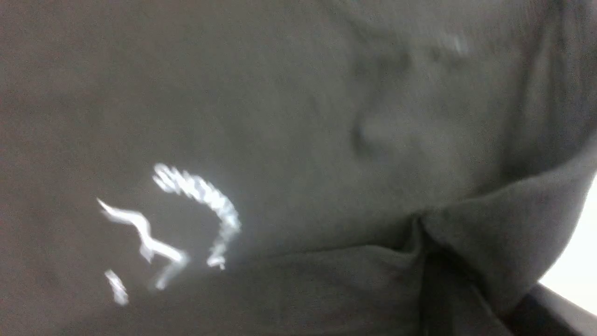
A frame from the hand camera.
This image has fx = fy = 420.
The distance between the lens and the shirt @ (x=327, y=116) is 149 millimetres.
The distance separating point (x=73, y=149) and point (x=165, y=131) is roughly 35 millimetres.
As far as I can tell, point (x=165, y=103) is 155 millimetres from the camera.
Point (x=165, y=131) is at a depth of 155 millimetres.
Point (x=259, y=133) is at a depth of 151 millimetres.
The depth of point (x=303, y=33) is 151 millimetres.
In camera coordinates, point (x=73, y=149) has a depth of 157 millimetres.
From the lens, point (x=455, y=315) is about 88 millimetres away.
